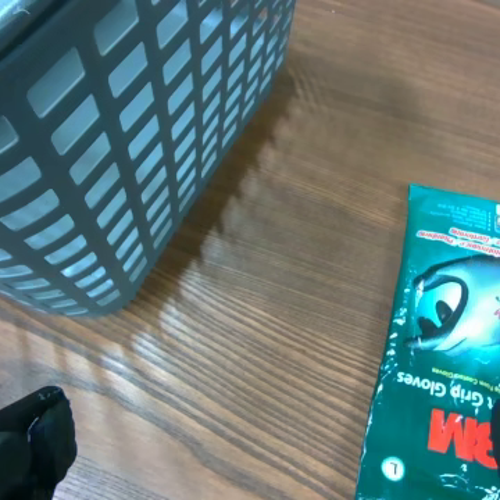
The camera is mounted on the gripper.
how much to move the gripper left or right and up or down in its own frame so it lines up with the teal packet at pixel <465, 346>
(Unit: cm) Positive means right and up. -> (14, -15)
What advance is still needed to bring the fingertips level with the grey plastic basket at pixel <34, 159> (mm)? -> 95
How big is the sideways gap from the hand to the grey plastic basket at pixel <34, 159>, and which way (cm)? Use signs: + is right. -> -10
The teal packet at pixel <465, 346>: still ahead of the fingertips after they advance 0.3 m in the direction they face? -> Nope.
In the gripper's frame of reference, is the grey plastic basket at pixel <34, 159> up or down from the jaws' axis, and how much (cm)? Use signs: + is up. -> 3
